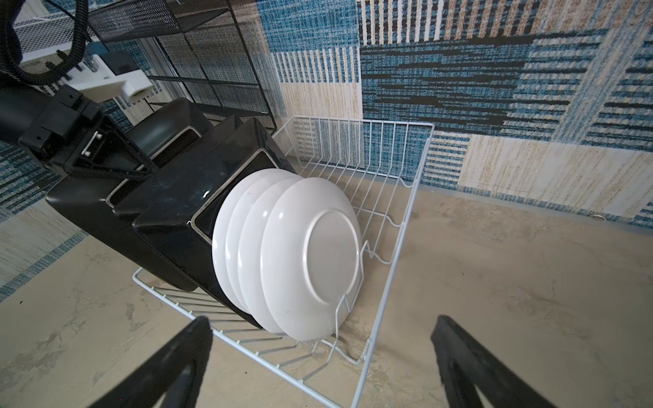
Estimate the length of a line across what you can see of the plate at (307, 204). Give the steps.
Actual span ≈ 17.3 cm
Opposite edges: (309, 340), (311, 178)
Span in the image = √((311 − 309)² + (340 − 178)²) = 162 px
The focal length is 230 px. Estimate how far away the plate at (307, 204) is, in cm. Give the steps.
Depth = focal length × actual span / span in the image = 230 × 17.3 / 162 = 24.6 cm
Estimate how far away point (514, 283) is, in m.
0.335
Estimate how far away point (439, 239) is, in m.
0.405
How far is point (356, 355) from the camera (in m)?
0.310
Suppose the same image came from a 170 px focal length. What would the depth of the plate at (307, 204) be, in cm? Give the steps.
Depth = focal length × actual span / span in the image = 170 × 17.3 / 162 = 18.2 cm
